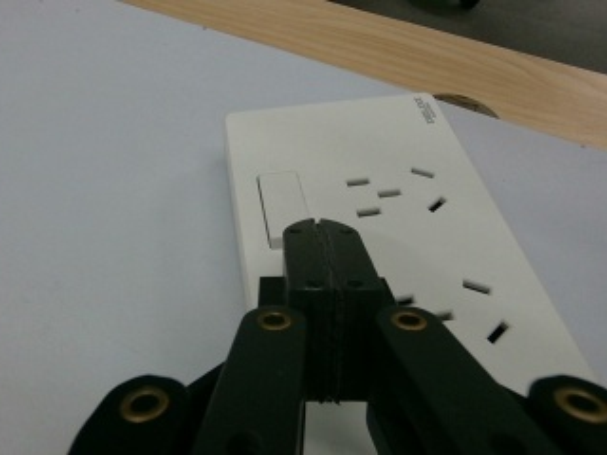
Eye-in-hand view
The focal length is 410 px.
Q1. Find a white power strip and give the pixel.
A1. (374, 207)

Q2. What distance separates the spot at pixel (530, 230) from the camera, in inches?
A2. 6.5in or so.

